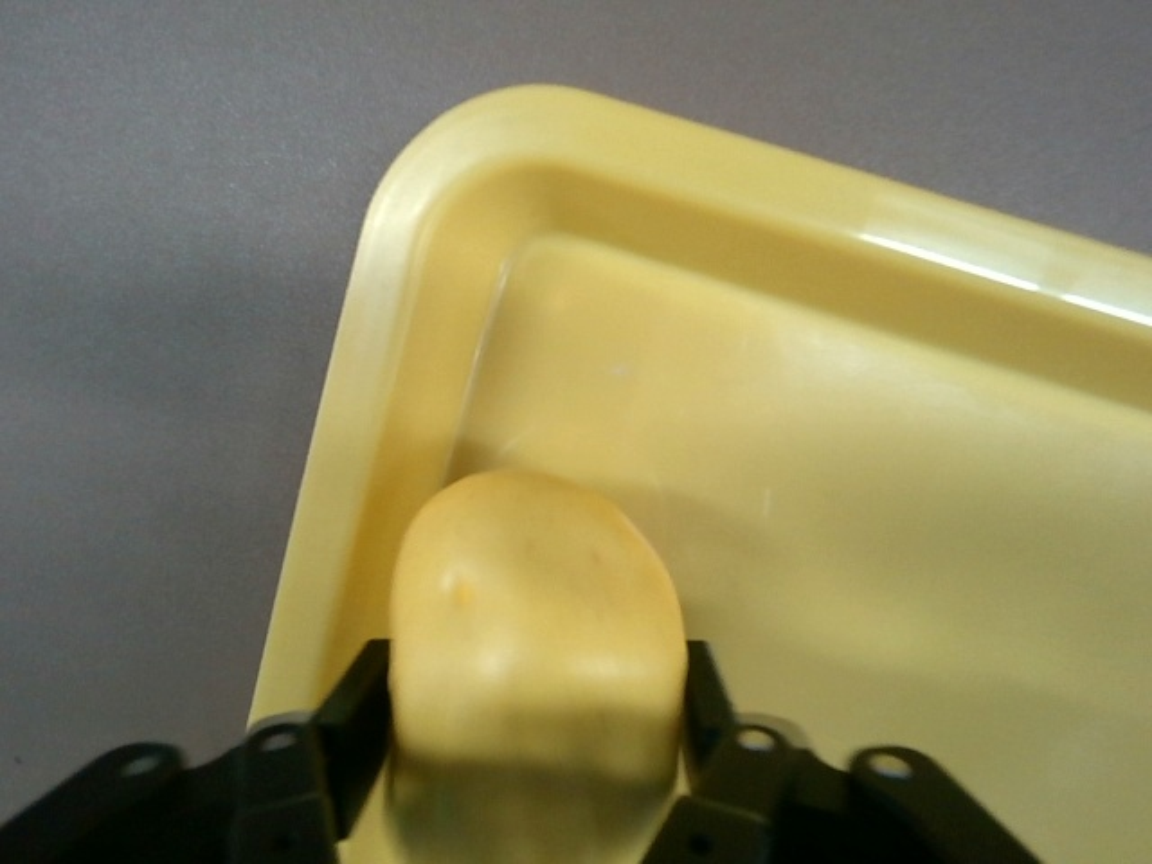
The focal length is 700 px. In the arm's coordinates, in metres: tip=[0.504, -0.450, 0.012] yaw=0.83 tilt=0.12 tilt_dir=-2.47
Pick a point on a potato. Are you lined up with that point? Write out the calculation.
Potato: at (537, 684)
Going straight down, the gripper lands at: (537, 703)
Gap right in the image ≈ 0.007 m
Gap up in the image ≈ 0.020 m
Image right, in the arm's axes = (cos(yaw), sin(yaw)) = (cos(0.83), sin(0.83)) = (0.675, 0.738)
Image up, in the arm's axes = (-sin(yaw), cos(yaw)) = (-0.738, 0.675)
Move = gap right × image right + gap up × image up = 0.007 × (0.675, 0.738) + 0.020 × (-0.738, 0.675) = (-0.010, 0.019) m
Target = tip + move = (0.504, -0.450) + (-0.010, 0.019) = (0.494, -0.431) m
Distance to move = √((-0.010)² + 0.019²) = 0.021 m
Lined up (within 0.02 m)? 0.021 ≥ 0.02, so no
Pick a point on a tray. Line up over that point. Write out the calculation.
Tray: at (857, 391)
Going straight down, the gripper lands at: (537, 703)
Gap right in the image ≈ 0.077 m
Gap up in the image ≈ 0.072 m
Image right, in the arm's axes = (cos(yaw), sin(yaw)) = (cos(0.83), sin(0.83)) = (0.675, 0.738)
Image up, in the arm's axes = (-sin(yaw), cos(yaw)) = (-0.738, 0.675)
Move = gap right × image right + gap up × image up = 0.077 × (0.675, 0.738) + 0.072 × (-0.738, 0.675) = (-0.001, 0.105) m
Target = tip + move = (0.504, -0.450) + (-0.001, 0.105) = (0.503, -0.345) m
Distance to move = √((-0.001)² + 0.105²) = 0.105 m
Lined up before moving (within 0.02 m)? 0.105 ≥ 0.02, so no
